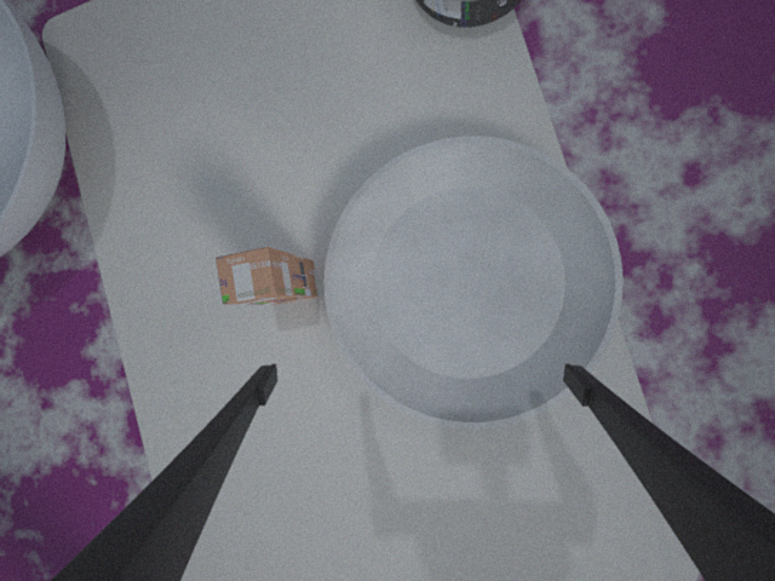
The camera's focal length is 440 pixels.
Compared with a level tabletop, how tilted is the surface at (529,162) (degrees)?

approx. 45 deg

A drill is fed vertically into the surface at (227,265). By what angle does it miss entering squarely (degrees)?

approx. 0 deg

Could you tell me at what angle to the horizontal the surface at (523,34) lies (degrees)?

approx. 2 deg

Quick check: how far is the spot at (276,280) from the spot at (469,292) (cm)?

approx. 12.5 cm

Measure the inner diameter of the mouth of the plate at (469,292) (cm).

approx. 17.3 cm

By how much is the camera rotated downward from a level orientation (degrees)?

approx. 81 deg

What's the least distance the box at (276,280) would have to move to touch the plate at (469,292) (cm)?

approx. 1.0 cm

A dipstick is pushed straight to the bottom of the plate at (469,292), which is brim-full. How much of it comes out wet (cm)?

approx. 1.9 cm

